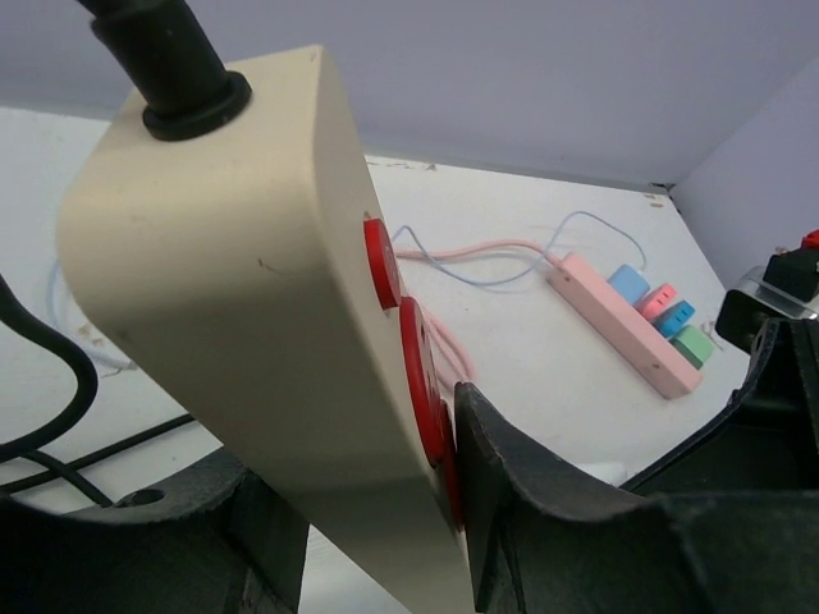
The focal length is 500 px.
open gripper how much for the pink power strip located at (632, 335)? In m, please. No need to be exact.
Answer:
0.05m
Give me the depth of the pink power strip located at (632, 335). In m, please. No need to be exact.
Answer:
0.55m
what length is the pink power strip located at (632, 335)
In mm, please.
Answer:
199mm
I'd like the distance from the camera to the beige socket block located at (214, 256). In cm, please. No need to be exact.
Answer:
5cm
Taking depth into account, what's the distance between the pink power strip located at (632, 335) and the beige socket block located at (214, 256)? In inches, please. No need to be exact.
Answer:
22in
